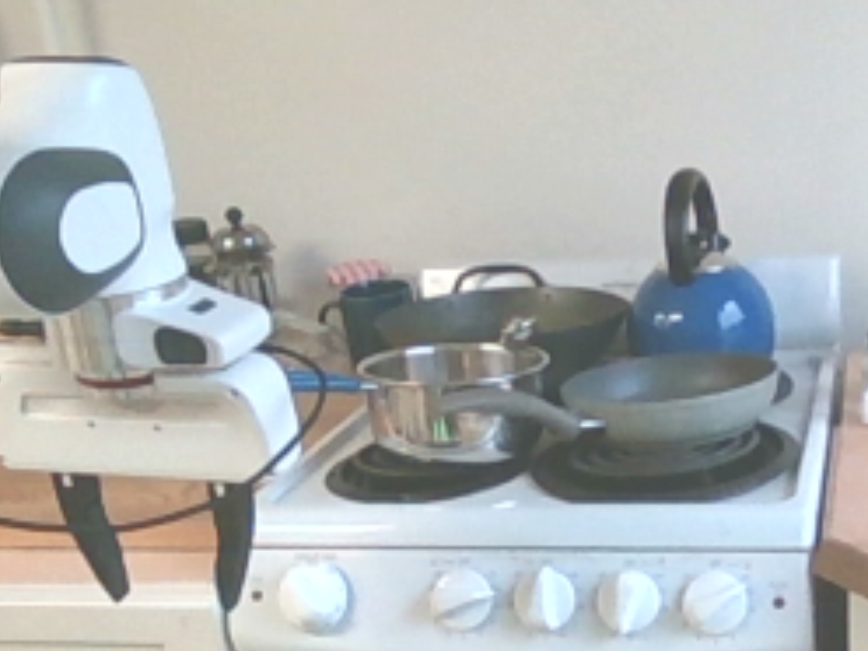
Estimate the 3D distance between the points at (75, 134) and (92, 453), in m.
0.22
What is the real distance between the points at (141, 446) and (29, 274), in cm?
18.1
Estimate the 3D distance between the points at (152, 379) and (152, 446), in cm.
4.6
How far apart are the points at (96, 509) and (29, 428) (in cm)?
6.6
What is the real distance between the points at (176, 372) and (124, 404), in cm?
5.8
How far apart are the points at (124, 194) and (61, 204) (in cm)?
5.2
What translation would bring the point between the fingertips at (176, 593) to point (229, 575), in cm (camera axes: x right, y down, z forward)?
4.5, -1.4, -3.1
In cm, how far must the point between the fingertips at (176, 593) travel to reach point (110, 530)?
6.0
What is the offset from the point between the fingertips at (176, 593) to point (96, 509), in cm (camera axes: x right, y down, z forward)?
-4.4, -5.7, -2.6
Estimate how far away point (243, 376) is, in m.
0.82
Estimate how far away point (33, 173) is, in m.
0.69
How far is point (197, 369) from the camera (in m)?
0.81
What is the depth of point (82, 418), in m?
0.86
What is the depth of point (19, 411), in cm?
86.8
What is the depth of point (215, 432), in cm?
83.9
